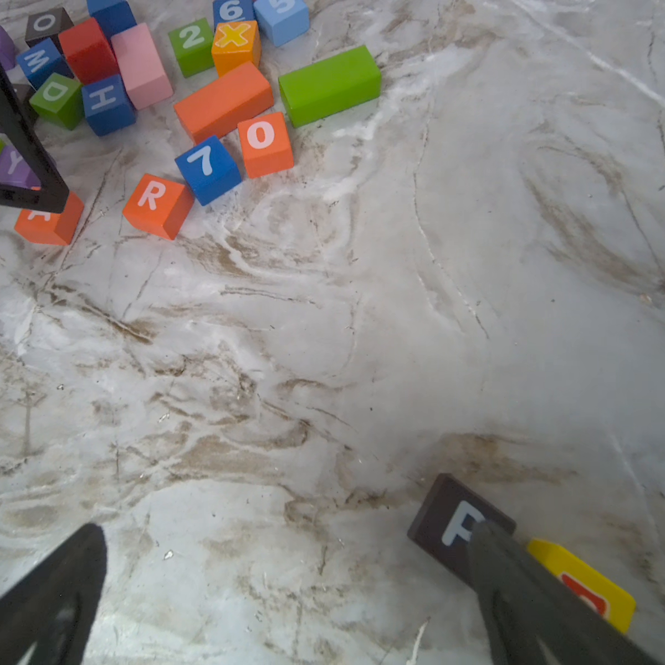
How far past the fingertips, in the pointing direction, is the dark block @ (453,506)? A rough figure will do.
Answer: Around 4 centimeters
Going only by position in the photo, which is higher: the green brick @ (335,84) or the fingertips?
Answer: The green brick @ (335,84)
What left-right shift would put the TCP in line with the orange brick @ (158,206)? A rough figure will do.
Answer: Left by 8 centimeters
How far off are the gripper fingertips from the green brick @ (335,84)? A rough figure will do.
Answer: Around 24 centimeters
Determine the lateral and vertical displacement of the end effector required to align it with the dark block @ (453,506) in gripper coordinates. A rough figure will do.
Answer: Right by 7 centimeters, down by 4 centimeters
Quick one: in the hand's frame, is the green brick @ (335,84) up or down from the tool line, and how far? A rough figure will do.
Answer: Up by 11 centimeters
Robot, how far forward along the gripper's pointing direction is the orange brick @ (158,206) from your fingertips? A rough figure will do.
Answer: Around 16 centimeters
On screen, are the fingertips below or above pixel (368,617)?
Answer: Above
